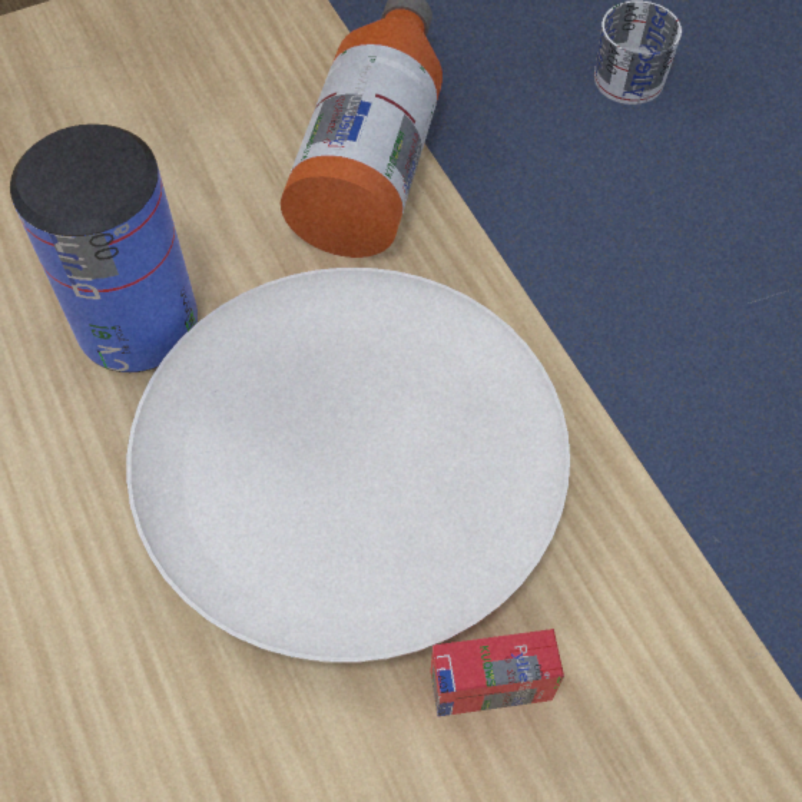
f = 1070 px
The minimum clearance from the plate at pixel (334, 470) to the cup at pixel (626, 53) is 8 inches.
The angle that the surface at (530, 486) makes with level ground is 23°.
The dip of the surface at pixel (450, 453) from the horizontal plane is 0°.
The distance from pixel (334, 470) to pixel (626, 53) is 12 inches.
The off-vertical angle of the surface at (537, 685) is 1°.
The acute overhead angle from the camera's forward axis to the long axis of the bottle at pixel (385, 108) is 13°.
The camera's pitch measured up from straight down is 30°.
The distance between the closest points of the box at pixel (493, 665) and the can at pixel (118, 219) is 8 inches.
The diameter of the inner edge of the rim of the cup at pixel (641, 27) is 2 inches.
